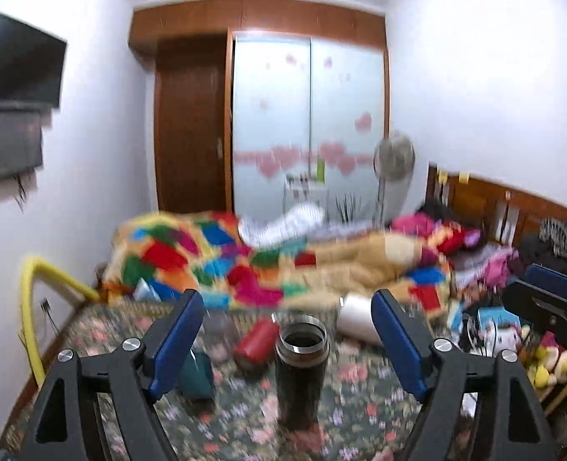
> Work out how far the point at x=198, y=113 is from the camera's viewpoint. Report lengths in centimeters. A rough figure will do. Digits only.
259
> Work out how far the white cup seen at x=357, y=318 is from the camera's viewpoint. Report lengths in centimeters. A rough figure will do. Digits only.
48
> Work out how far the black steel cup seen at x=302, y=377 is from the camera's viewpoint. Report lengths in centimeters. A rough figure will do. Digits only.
26
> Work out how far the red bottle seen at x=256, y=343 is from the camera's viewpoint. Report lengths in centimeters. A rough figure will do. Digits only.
44
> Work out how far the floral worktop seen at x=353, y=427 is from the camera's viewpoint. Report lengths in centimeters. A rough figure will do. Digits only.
31
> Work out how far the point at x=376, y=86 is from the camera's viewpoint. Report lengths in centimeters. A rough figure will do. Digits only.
214
